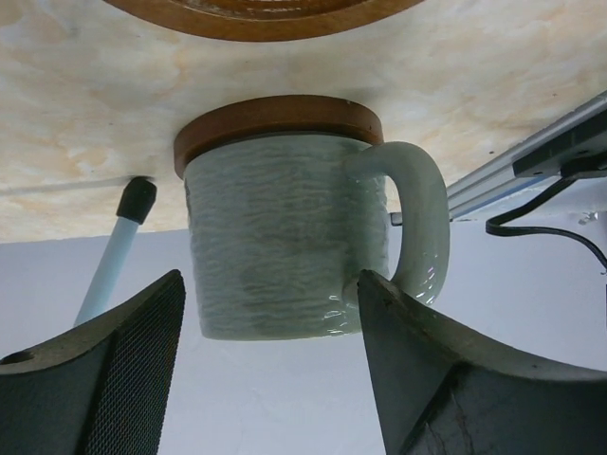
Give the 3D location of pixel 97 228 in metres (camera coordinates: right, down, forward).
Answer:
(-0.191, 0.001, 0.364)

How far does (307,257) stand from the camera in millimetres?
164

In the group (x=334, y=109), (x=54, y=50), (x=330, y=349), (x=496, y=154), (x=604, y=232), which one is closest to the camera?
(x=54, y=50)

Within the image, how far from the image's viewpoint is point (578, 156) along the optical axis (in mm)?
276

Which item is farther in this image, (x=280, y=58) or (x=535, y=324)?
(x=535, y=324)

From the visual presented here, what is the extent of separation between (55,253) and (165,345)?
37.9cm

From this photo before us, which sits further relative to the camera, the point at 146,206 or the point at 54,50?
the point at 146,206

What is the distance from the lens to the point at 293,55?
14.1 centimetres

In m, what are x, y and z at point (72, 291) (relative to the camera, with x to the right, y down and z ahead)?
(-0.250, 0.069, 0.422)

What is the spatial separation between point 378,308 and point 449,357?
0.046 meters

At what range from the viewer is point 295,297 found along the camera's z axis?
163mm

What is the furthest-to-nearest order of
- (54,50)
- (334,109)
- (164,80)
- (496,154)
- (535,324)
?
1. (535,324)
2. (496,154)
3. (334,109)
4. (164,80)
5. (54,50)

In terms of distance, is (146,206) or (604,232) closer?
(146,206)

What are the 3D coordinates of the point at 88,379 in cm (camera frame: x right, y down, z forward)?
(-3.6, 2.5, 6.6)

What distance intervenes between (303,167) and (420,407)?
102mm

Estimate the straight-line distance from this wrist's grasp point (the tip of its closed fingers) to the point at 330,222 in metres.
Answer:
0.036

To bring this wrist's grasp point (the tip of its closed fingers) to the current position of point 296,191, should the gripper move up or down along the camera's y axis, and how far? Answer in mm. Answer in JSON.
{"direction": "up", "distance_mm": 34}

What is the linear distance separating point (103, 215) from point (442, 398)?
1.015ft

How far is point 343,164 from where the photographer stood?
0.564 ft

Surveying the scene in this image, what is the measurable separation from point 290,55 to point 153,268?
353 mm

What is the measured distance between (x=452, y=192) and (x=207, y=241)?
269mm

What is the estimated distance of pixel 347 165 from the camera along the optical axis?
172mm

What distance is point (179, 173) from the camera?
8.01 inches

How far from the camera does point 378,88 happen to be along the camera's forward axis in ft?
0.567

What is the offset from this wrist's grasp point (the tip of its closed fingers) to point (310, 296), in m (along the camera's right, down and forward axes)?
(0.014, 0.008, 0.015)

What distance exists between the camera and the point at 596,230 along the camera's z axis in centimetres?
54.7

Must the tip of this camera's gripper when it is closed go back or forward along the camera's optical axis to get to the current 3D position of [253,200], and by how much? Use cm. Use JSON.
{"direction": "forward", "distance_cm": 1.9}
